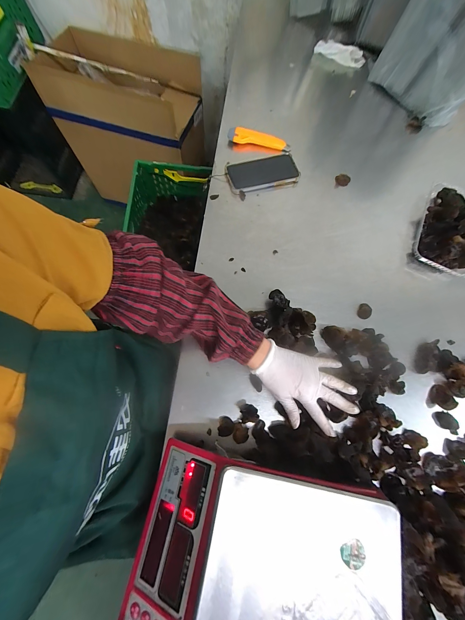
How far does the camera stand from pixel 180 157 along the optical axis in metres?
1.096

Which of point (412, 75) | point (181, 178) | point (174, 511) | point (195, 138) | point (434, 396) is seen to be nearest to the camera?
point (174, 511)

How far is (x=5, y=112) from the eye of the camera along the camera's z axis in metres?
1.125

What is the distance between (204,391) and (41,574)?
0.256 meters

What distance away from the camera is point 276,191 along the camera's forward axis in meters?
0.558

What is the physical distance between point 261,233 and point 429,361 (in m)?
0.404

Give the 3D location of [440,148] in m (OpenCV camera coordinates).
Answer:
(0.605, -0.469, 0.694)

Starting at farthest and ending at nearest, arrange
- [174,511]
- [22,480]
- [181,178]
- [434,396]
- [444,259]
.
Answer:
[181,178] > [444,259] > [434,396] > [174,511] > [22,480]

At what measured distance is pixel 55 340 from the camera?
193mm

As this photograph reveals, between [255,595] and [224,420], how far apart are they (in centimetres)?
19.2

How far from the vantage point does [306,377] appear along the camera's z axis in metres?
0.363

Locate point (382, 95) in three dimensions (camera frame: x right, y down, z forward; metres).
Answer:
(0.448, -0.640, 0.712)

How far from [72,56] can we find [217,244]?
1157 mm

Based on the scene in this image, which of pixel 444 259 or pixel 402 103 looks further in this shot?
pixel 402 103

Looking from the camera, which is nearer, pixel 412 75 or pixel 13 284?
pixel 13 284

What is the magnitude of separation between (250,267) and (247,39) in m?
0.922

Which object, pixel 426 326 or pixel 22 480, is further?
pixel 426 326

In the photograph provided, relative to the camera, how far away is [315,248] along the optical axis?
0.516m

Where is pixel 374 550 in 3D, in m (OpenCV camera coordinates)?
(0.162, 0.273, 0.271)

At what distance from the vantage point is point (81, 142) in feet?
4.030

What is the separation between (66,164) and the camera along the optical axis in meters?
1.372

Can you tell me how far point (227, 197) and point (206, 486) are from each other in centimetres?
53.1

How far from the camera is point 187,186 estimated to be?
3.080 ft
